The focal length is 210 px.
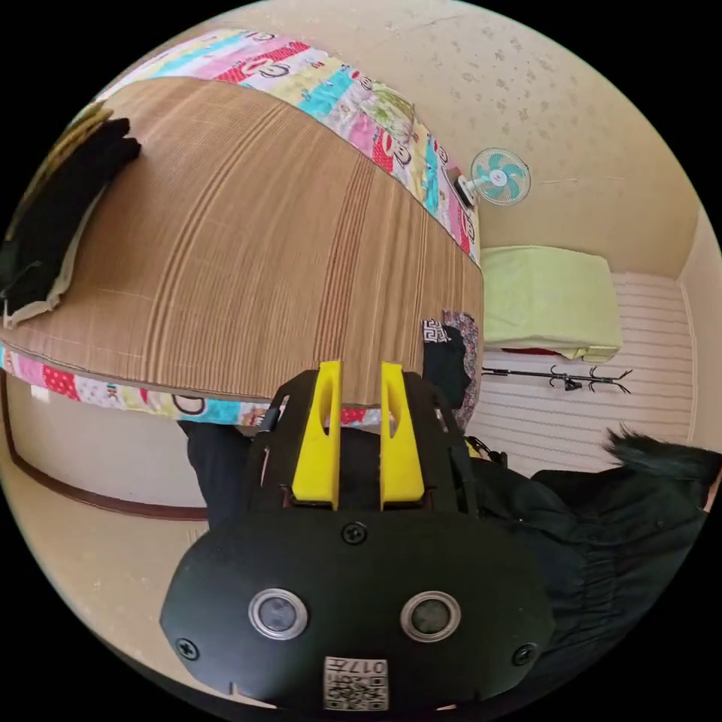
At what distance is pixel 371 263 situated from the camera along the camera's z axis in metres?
0.563

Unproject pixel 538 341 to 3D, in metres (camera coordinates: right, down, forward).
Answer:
(1.618, -0.250, 1.578)

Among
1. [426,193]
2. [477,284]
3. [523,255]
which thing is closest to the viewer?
[426,193]

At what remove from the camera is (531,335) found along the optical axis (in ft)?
5.137

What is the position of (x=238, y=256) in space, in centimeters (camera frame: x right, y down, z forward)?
(-24.4, -21.6, 33.4)

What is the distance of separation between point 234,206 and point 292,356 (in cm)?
34.6

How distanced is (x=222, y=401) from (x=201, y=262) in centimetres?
26.1

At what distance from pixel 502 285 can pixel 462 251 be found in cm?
112.4

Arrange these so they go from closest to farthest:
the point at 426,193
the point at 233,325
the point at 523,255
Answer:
1. the point at 233,325
2. the point at 426,193
3. the point at 523,255

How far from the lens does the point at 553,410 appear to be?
158.8 centimetres

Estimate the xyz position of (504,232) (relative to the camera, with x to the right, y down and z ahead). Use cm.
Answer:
(133.4, -129.7, 151.4)

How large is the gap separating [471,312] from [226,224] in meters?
1.103

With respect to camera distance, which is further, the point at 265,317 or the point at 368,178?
the point at 368,178

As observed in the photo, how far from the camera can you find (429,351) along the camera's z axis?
736 mm

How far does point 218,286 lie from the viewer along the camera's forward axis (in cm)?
31.7

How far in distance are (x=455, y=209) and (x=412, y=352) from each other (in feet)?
3.187

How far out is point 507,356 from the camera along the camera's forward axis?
6.337 ft

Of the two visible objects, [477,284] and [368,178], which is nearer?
[368,178]

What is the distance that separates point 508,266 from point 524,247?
0.303m

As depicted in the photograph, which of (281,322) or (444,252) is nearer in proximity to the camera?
(281,322)

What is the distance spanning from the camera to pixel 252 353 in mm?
371

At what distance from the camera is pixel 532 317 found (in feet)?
5.104

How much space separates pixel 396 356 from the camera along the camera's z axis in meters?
0.640
